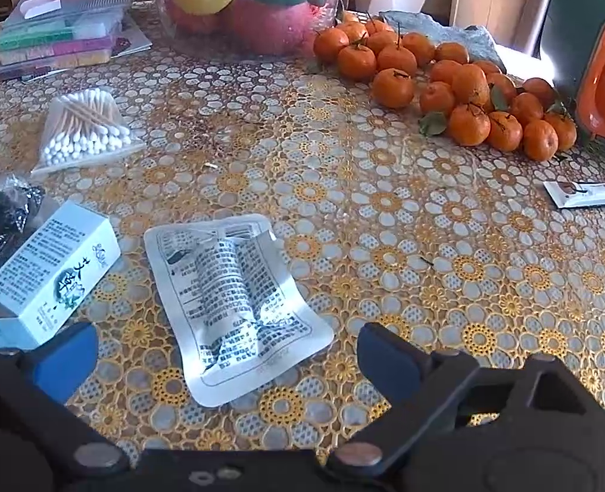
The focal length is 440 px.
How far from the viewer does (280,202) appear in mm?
271

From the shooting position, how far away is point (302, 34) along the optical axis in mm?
385

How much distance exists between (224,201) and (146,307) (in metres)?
0.09

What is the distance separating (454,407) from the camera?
78 mm

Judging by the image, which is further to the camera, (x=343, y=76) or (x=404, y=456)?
(x=343, y=76)

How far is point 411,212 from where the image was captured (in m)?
0.28

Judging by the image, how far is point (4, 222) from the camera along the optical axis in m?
0.19

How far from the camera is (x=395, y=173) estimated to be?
11.80 inches

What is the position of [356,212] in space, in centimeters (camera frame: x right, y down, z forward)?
(3.3, -2.0, 27.2)

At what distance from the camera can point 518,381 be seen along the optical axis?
8.3 centimetres

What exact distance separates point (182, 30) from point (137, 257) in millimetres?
280

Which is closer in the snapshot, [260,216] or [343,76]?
[260,216]

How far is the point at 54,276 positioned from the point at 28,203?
0.06 metres

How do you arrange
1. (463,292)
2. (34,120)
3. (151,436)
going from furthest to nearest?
(34,120) → (463,292) → (151,436)

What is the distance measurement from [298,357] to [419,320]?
0.07 meters

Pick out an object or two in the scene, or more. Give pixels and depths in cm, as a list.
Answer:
- white printed sachet [233,299]: 19.9 cm
- tangerines [443,89]: 33.2 cm

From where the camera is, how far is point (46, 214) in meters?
0.22

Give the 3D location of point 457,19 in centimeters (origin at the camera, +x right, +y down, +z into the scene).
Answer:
(58.8, -79.2, 138.1)
